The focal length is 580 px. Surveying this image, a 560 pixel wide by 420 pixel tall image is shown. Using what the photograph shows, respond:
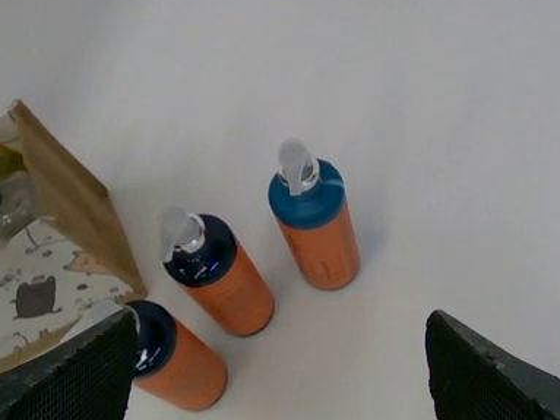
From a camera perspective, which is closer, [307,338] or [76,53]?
[307,338]

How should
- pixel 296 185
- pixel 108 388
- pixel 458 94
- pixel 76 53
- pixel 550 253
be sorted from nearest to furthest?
pixel 108 388 < pixel 296 185 < pixel 550 253 < pixel 458 94 < pixel 76 53

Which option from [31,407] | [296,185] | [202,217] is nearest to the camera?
[31,407]

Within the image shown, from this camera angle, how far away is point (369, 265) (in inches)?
20.44

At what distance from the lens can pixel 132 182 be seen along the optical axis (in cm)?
62.6

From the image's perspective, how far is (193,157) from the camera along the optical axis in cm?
62.5

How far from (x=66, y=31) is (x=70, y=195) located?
0.358m

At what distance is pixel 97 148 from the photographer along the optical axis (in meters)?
0.661

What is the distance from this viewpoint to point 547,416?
0.080m

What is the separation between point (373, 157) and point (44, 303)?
1.117ft

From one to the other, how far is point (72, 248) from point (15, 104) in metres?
0.130

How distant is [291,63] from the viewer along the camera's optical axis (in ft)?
2.166

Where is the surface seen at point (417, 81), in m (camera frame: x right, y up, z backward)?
(0.146, 0.136, -0.610)

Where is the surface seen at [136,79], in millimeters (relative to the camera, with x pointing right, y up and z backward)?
(-172, 156, -702)

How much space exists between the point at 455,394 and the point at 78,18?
2.585 feet

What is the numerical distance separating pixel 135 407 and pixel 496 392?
0.460 m

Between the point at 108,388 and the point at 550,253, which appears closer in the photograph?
the point at 108,388

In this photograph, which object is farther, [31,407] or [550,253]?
[550,253]

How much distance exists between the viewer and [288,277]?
1.742 feet

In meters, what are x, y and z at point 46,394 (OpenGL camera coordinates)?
(-0.038, -0.030, -0.092)

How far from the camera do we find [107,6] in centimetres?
78.2

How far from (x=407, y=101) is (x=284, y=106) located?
5.18 inches

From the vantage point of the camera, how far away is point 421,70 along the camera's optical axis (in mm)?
616
